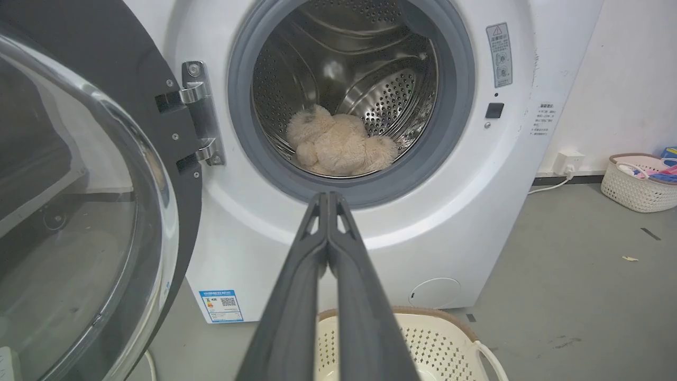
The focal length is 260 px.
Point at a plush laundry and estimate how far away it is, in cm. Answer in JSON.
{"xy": [339, 143], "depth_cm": 48.4}
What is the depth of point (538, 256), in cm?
75.8
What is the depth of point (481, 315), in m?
0.610
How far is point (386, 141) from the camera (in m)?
0.491
